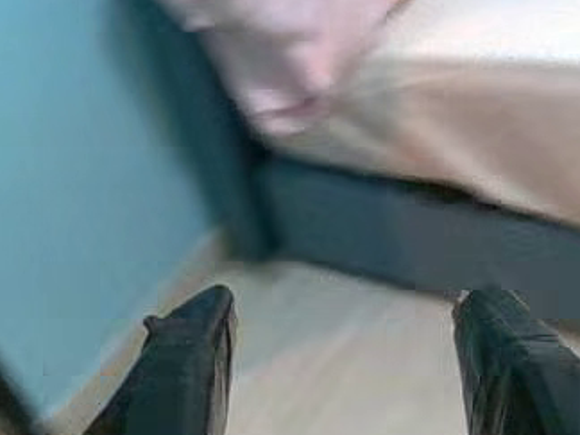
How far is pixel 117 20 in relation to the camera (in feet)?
3.127

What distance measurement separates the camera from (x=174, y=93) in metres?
1.020

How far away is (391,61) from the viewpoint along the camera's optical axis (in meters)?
0.848

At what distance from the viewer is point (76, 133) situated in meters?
0.931

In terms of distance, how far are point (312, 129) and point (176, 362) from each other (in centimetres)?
86.7

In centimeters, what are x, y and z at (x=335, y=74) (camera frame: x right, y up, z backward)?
(5.1, 16.2, -82.8)

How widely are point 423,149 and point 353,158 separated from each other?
103mm

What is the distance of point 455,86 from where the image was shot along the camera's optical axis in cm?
81.7

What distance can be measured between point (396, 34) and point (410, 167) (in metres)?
0.162

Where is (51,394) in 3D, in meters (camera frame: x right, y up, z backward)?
(-0.324, -0.240, -0.976)

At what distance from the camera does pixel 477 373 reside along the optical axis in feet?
0.302

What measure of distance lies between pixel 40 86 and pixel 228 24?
0.243 m

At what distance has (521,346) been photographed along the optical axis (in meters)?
0.083

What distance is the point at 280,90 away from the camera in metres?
0.864

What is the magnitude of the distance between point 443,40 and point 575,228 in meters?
0.268

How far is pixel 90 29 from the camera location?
92.0 cm

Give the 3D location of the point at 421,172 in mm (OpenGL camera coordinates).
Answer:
(163, 56, -908)

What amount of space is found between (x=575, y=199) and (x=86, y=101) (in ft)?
1.991
